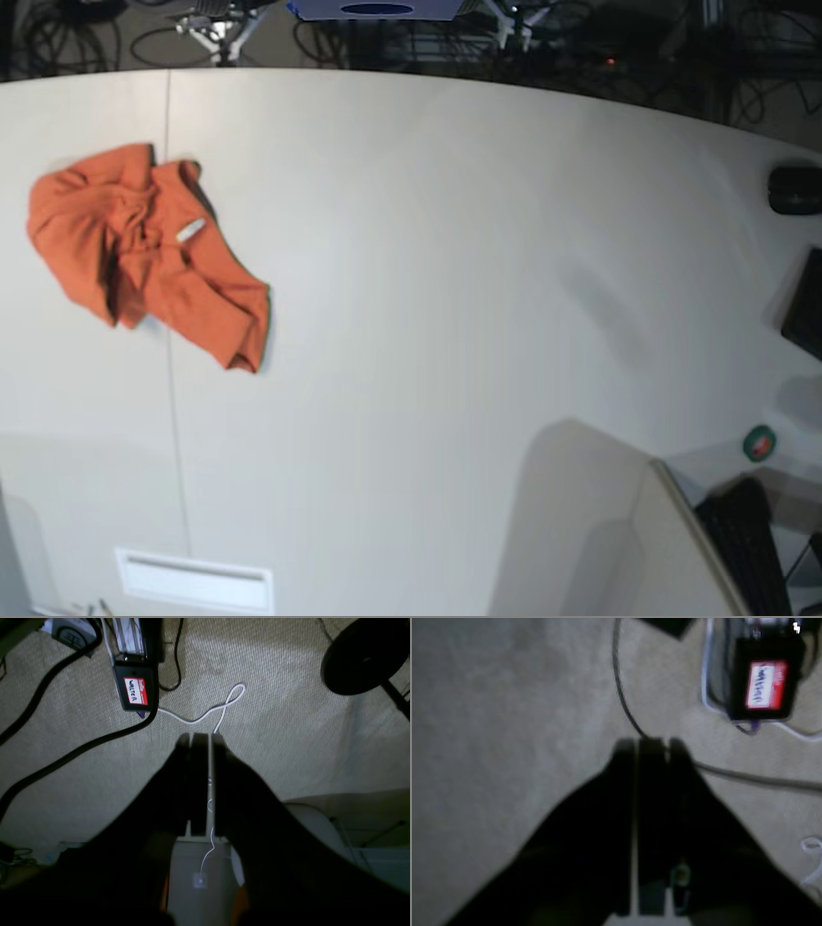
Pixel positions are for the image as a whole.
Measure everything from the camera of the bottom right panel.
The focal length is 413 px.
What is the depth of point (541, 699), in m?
0.729
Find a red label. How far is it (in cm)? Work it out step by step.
Pixel: (765, 683)
Edge pixels: (763, 710), (769, 660)
Apparent span = √((769 − 763)² + (710 − 660)²) = 50 px
Real span ≈ 7.7 cm
Distance from the camera = focal length × real span ÷ apparent span = 413 × 7.7 ÷ 50 = 63.6 cm
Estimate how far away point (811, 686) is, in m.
0.735
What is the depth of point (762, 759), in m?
0.820
